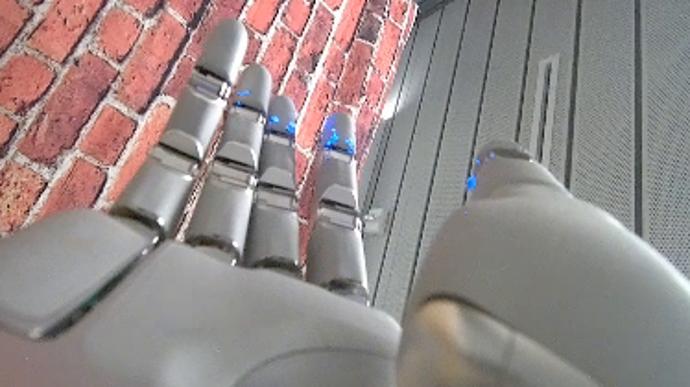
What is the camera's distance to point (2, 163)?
55.4cm

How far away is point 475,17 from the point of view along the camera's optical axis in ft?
7.409

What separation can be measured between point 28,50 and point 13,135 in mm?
126

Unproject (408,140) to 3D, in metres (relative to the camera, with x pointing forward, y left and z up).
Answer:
(2.200, -0.330, 0.262)

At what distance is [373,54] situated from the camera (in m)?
1.076

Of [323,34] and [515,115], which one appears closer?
[323,34]

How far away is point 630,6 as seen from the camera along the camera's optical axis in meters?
1.549

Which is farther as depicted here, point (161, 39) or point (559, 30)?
point (559, 30)

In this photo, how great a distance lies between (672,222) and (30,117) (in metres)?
1.466

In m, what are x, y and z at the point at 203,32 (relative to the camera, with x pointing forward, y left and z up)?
(0.777, 0.280, 0.294)

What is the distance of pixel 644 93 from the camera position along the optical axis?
4.476ft

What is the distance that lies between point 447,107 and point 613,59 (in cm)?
73.5

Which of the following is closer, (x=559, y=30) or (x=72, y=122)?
(x=72, y=122)

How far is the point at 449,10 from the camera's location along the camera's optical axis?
2.499m

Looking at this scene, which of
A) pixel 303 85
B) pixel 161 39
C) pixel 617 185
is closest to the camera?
pixel 161 39

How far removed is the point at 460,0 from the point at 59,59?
2.328 meters

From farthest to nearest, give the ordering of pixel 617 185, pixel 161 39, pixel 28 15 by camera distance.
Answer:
pixel 617 185 → pixel 161 39 → pixel 28 15

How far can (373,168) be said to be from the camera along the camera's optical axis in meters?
2.331

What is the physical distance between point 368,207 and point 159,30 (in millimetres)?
1594

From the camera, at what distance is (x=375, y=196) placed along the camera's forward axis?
2.208 metres

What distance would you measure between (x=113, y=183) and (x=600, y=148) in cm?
143.3

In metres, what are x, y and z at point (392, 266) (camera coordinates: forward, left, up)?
(1.869, -0.202, -0.298)

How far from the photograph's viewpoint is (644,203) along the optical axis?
122.5 centimetres
